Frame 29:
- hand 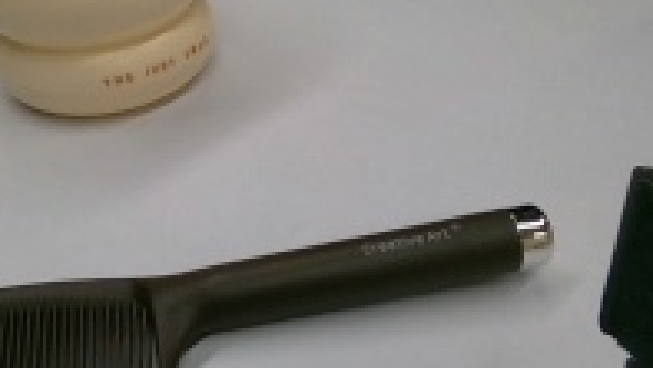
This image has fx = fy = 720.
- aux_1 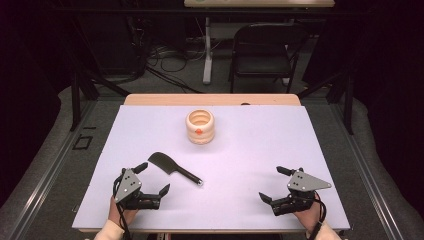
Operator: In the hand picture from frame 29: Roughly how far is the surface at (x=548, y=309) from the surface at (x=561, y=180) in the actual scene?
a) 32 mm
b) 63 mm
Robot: b
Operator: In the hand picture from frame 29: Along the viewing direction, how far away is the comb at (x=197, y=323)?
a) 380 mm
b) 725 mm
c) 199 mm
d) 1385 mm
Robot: c
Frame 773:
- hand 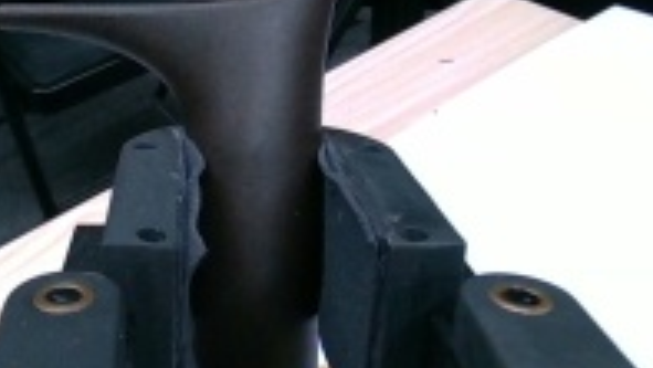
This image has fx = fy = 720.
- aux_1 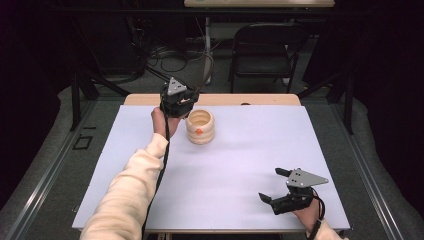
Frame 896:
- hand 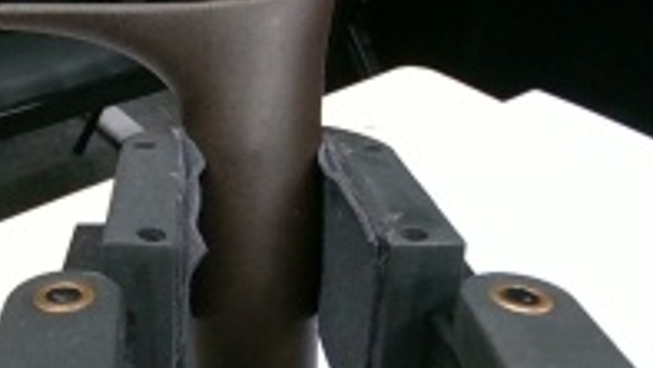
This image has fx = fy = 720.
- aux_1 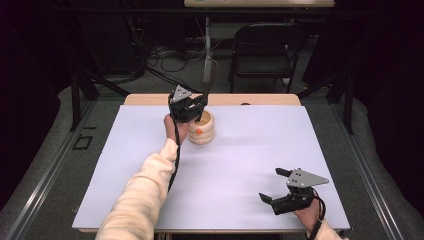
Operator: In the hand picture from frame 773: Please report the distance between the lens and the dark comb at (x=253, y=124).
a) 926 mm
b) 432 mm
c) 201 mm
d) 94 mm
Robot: d
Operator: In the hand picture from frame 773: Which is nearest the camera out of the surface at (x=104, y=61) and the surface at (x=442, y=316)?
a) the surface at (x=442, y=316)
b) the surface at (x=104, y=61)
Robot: a
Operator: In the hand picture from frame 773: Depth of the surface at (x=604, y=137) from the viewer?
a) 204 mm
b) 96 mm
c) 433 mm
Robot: c
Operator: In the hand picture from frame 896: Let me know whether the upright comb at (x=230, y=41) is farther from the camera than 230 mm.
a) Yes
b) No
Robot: b
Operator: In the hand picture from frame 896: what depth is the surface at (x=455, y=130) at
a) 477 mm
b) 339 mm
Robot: a
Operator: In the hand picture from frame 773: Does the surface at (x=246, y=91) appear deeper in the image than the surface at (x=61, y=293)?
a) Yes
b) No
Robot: a
